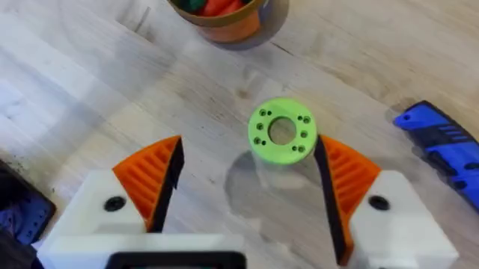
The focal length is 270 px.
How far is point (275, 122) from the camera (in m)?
0.38
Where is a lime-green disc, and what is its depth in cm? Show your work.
Pixel: (277, 108)
Edge pixels: (248, 131), (316, 131)
Apparent span = 316 - 248 = 68 px
Actual span ~ 8.8 cm
Distance = focal length * actual span / apparent span = 270 * 8.8 / 68 = 34.9 cm
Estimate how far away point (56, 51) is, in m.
0.45
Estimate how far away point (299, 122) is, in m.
0.35
